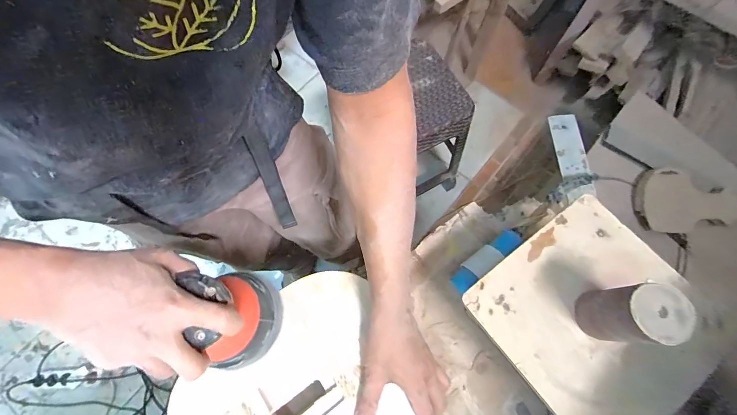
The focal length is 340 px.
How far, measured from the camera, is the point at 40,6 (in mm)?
155

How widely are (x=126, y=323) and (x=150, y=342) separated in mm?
24

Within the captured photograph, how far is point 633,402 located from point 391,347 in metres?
0.229

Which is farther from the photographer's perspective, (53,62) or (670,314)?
(670,314)

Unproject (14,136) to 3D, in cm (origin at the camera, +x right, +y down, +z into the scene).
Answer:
(-21.7, -4.3, 20.7)

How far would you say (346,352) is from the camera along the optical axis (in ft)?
1.406

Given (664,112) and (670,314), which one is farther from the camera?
(664,112)

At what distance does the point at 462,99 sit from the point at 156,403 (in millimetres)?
1291

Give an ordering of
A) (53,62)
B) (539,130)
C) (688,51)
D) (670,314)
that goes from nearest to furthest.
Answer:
(53,62)
(670,314)
(688,51)
(539,130)

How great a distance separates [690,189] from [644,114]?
0.972ft

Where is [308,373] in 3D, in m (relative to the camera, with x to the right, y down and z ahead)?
(-0.076, 0.209, 0.426)

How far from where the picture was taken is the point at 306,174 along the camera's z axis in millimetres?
539

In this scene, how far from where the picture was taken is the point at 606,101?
119.3 centimetres

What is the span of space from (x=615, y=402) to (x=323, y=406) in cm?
30.7

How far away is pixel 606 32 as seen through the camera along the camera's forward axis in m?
1.100

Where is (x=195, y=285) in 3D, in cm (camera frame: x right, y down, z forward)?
(-16.4, 7.4, 31.9)

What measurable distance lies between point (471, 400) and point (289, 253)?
60.8 centimetres

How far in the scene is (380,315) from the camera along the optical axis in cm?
37.5

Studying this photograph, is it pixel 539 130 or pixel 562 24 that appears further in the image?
pixel 539 130

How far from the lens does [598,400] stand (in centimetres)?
31.9

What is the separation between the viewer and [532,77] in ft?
5.077

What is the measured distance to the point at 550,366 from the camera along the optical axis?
0.333 m

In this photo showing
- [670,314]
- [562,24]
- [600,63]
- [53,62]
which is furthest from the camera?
[562,24]
